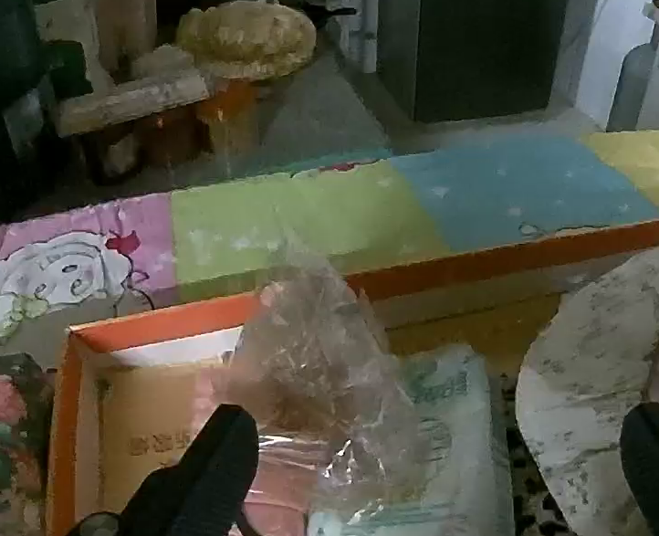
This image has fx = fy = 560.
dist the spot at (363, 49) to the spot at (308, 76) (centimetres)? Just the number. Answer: 112.9
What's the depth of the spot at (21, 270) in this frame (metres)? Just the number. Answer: 0.268
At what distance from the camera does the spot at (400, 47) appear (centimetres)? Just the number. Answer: 184.1
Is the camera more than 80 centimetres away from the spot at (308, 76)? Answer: Yes.
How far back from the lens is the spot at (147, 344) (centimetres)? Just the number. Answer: 20.1
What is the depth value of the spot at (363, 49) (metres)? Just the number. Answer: 2.107
